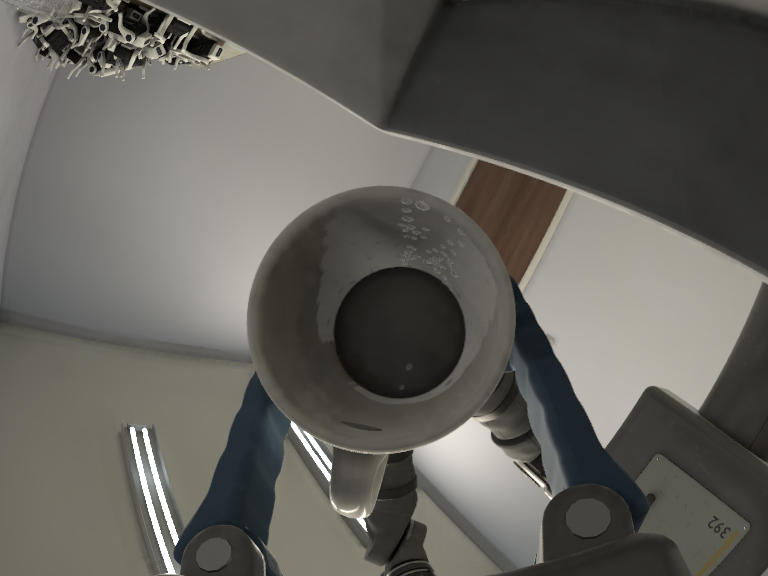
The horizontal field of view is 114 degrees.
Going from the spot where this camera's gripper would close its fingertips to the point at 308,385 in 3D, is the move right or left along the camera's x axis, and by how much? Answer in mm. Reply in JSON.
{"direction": "left", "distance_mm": 32}

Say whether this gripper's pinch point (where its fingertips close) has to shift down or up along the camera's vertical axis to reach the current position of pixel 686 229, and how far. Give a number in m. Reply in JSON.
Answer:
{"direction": "up", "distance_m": 0.049}

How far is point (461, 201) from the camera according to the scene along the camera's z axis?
2.802m

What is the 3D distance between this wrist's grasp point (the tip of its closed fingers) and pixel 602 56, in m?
0.250

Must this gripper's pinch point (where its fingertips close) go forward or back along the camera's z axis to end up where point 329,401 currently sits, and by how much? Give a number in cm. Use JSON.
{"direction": "back", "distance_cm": 4.1}

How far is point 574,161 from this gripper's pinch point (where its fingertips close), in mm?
168

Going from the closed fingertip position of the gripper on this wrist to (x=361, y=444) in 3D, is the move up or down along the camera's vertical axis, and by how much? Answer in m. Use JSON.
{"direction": "down", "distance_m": 0.029}

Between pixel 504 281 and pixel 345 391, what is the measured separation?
9.1cm

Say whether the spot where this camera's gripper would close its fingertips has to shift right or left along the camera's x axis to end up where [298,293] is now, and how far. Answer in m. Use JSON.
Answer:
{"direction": "left", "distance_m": 0.038}

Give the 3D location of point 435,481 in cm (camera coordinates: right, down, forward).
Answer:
(35.9, 135.0, 244.1)

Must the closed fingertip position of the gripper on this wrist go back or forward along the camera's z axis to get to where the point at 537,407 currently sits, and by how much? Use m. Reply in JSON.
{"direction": "back", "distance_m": 0.077}

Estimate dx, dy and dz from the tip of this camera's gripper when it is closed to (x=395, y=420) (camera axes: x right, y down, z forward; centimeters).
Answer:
(-0.1, 3.2, -4.4)

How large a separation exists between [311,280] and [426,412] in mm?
67

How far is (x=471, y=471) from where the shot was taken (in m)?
2.280

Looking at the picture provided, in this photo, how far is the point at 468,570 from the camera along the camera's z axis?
6.079ft

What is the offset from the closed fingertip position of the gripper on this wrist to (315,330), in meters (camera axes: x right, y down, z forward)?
(-0.036, 0.004, -0.008)

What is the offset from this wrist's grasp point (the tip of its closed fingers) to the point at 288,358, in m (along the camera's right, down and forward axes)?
(-0.039, 0.009, -0.046)

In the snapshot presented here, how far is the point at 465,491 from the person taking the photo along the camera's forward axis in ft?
7.445

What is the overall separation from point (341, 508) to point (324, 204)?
0.326 feet

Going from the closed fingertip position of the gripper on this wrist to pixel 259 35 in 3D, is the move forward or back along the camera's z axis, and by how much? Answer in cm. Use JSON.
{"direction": "forward", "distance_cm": 8.8}
